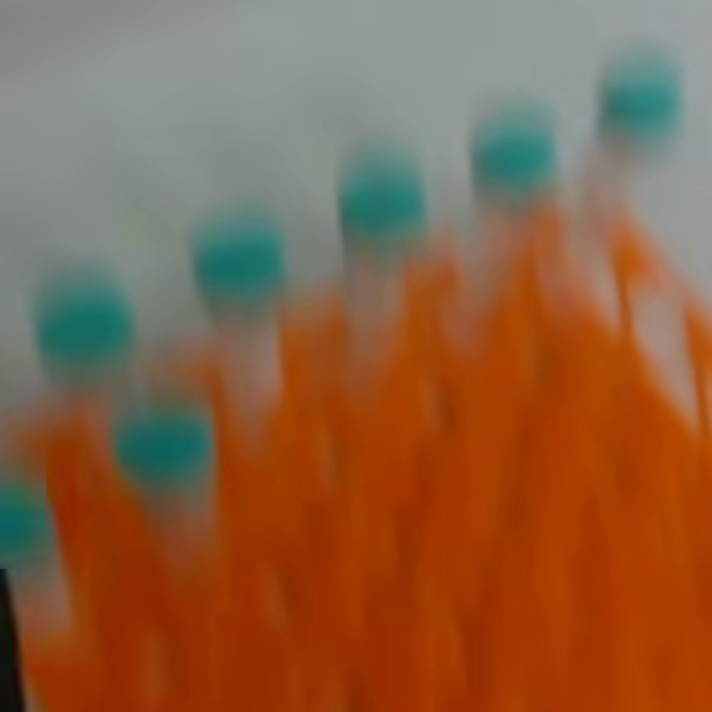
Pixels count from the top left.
Moving straight along its axis, the tool tip reaches the level of the tube caps at [239, 255] after 12.3 inches.
Measured left/right from the fingertips, the tube caps at [239, 255] sits 2.0 inches left.
